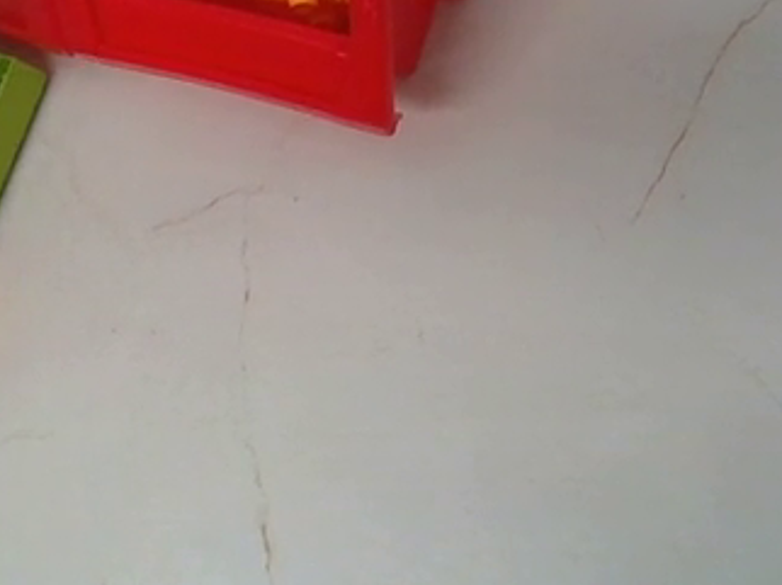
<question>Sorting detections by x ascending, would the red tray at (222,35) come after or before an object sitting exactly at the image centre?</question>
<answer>before</answer>
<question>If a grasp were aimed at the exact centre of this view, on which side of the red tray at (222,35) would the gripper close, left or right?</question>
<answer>right</answer>
